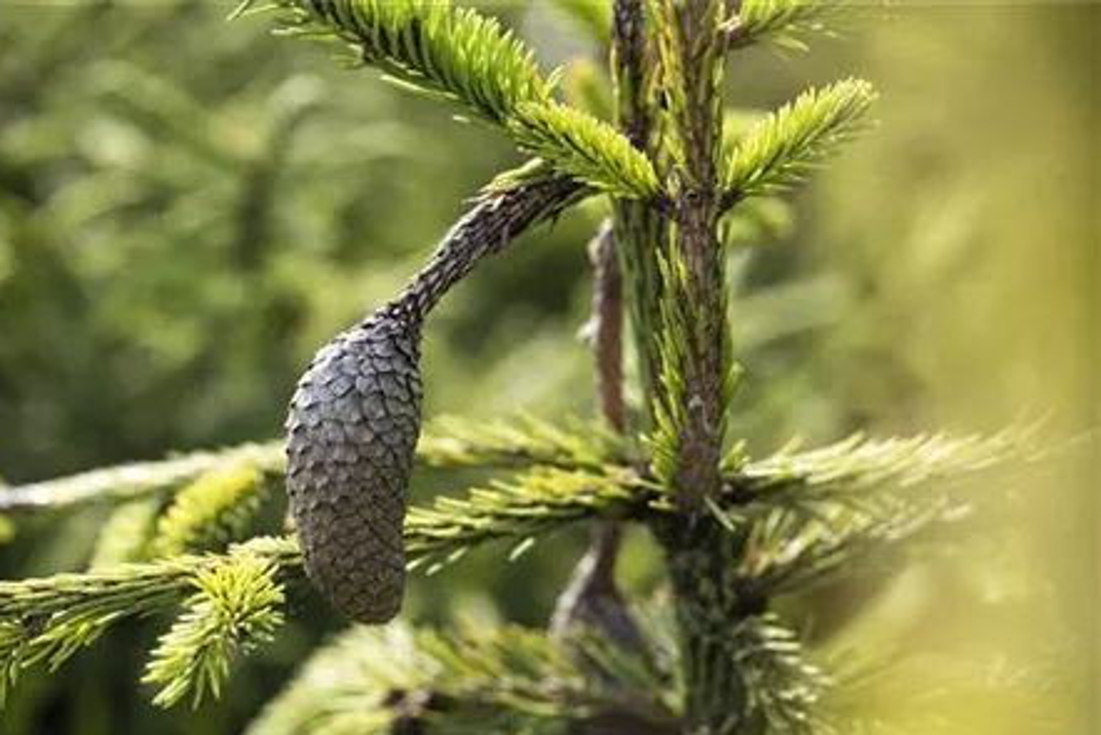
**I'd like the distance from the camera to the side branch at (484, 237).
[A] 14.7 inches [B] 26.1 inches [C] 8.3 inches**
[B]

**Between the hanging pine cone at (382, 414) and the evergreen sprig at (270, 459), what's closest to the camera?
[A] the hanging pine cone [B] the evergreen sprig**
[A]

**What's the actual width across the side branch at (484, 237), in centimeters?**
1.3 centimeters

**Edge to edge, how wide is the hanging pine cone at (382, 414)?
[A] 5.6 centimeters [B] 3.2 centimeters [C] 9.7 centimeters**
[B]

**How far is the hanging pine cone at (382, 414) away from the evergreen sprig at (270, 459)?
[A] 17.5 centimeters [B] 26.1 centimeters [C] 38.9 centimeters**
[A]

